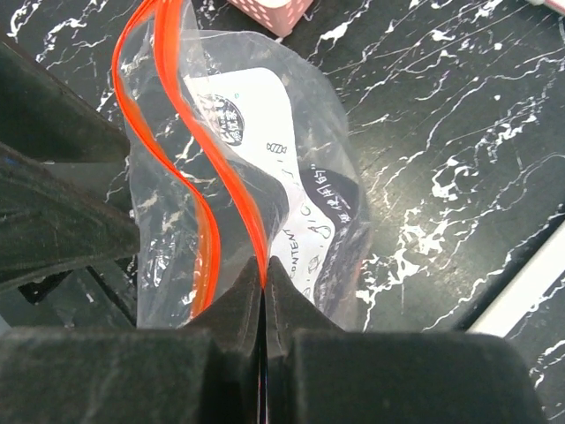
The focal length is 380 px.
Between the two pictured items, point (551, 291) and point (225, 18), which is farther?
point (225, 18)

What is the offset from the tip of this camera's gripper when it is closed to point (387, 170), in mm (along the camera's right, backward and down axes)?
(119, -239, -60)

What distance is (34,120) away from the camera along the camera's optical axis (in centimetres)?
16.3

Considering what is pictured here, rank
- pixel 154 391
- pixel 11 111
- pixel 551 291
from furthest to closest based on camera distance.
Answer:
pixel 551 291 → pixel 11 111 → pixel 154 391

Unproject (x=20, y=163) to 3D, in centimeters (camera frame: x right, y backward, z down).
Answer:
(-7.3, -10.3, -1.3)

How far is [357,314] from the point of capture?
392mm

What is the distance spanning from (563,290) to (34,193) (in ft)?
1.422

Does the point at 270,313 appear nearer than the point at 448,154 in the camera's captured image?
Yes

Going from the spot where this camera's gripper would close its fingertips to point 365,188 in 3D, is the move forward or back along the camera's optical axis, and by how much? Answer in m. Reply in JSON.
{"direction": "forward", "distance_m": 0.242}

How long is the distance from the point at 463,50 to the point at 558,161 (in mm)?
138

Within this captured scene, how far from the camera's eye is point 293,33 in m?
0.399

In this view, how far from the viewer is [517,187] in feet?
1.222

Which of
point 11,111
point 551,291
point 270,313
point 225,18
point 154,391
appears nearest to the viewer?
point 154,391

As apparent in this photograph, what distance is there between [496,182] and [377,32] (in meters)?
0.189

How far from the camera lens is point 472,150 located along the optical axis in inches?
14.86

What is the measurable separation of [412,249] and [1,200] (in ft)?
1.157

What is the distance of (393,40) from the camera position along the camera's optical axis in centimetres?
38.6

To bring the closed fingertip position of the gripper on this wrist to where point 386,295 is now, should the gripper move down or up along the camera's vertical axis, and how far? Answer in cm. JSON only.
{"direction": "down", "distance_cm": 6.5}

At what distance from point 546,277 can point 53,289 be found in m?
0.515

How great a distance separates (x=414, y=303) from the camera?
1.264 ft

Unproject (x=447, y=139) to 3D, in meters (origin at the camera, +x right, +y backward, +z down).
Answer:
(0.161, -0.380, -0.071)

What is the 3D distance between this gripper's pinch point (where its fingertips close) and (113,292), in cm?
34.7

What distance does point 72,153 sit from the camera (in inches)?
6.95

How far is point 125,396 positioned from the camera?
0.098 ft

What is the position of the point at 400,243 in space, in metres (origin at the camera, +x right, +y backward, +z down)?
(0.117, -0.387, 0.031)

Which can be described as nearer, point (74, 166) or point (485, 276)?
point (485, 276)

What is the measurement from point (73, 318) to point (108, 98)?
0.257 metres
